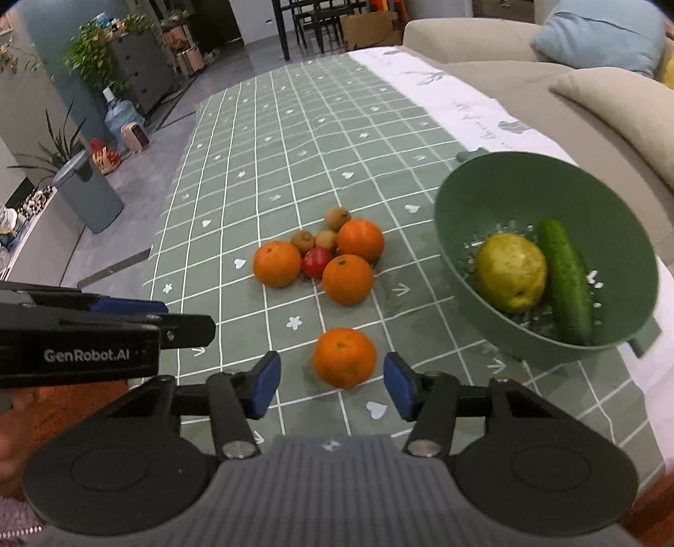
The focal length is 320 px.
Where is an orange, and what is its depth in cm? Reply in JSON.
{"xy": [345, 356], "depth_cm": 21.3}
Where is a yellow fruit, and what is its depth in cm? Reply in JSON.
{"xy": [511, 268], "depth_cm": 19.8}
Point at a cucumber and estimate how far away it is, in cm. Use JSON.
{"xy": [567, 287], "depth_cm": 19.1}
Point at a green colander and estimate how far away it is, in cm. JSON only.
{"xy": [522, 189], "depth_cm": 25.5}
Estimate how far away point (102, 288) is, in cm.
103.1
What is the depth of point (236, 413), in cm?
7.1
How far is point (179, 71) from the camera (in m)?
3.17
